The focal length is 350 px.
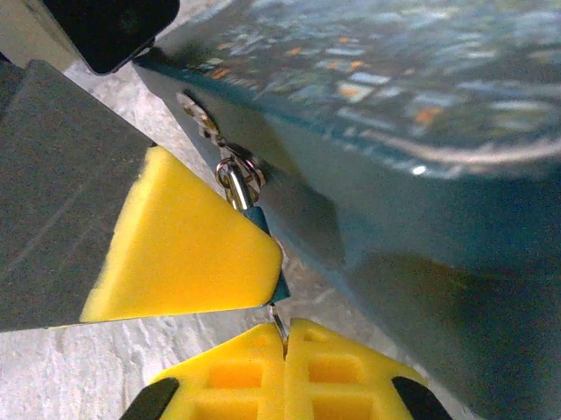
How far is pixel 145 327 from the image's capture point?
0.199 metres

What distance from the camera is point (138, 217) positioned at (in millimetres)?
61

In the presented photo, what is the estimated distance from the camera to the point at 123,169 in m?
0.063

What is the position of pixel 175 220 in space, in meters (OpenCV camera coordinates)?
(-0.020, 0.002, 0.065)

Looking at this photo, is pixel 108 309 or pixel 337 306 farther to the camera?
pixel 337 306

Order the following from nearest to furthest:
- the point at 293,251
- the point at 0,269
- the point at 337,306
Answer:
the point at 0,269, the point at 337,306, the point at 293,251

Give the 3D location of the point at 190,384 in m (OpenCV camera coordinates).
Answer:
(-0.016, 0.032, 0.062)

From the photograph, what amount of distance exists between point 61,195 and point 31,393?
239 mm

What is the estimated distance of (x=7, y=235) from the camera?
0.185 ft

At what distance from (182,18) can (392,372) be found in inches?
23.62

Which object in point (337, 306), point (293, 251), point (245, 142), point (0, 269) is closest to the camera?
point (0, 269)

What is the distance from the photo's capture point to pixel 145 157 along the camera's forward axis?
2.56 inches

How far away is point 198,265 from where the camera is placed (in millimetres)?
68

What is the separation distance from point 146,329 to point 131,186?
0.161m

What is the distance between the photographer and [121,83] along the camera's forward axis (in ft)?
1.705

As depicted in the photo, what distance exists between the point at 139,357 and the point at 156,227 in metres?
0.158

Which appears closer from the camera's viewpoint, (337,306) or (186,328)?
(337,306)

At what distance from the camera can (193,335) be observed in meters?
0.177

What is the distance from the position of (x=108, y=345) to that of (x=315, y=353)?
0.182 metres

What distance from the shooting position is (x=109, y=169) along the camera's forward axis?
62 mm

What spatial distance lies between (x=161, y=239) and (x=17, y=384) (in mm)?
263

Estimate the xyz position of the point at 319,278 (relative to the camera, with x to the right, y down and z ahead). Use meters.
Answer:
(0.018, 0.031, 0.156)

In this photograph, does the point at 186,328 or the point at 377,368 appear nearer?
the point at 377,368
